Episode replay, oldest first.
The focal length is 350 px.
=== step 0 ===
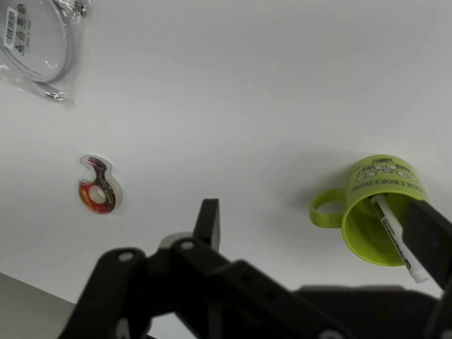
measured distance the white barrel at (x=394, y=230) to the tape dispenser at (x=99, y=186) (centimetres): 41.4
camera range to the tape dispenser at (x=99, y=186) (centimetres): 53.7
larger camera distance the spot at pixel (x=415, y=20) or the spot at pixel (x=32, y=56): spot at pixel (x=32, y=56)
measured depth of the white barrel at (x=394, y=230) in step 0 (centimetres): 32.6
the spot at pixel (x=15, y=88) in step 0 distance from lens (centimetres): 51.5
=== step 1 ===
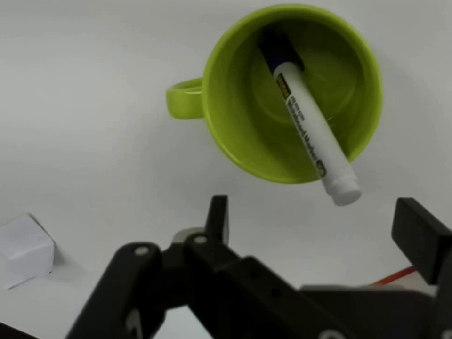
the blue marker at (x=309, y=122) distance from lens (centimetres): 16.6
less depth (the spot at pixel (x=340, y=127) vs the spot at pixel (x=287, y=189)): spot at pixel (x=340, y=127)
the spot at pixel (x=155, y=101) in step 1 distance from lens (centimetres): 28.4
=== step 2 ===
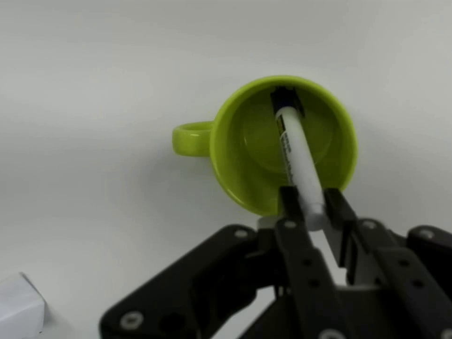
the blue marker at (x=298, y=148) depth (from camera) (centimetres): 18.3
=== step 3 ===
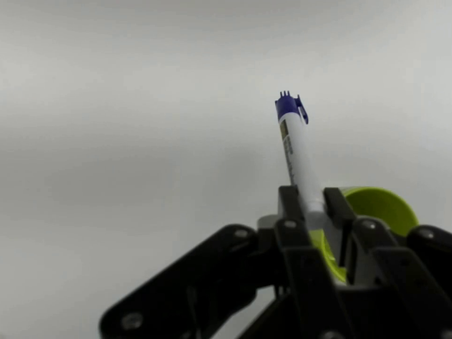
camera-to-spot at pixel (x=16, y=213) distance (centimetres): 36.4
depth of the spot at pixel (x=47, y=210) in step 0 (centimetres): 60.0
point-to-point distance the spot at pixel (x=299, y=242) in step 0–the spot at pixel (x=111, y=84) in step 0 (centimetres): 32.4
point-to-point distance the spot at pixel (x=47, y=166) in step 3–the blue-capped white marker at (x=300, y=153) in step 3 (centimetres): 28.9
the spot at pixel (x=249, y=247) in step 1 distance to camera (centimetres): 31.8
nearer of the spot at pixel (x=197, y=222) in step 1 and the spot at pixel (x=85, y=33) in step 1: spot at pixel (x=85, y=33) in step 1
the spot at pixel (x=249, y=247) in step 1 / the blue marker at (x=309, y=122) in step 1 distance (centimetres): 17.9
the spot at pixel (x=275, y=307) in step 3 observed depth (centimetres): 8.9
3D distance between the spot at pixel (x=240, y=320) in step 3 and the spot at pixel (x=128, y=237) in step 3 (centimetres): 14.4
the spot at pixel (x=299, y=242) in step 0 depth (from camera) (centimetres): 46.4
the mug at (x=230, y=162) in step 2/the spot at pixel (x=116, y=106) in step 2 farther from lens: spot at pixel (x=116, y=106) in step 2
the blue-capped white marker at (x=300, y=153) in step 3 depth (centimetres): 18.2
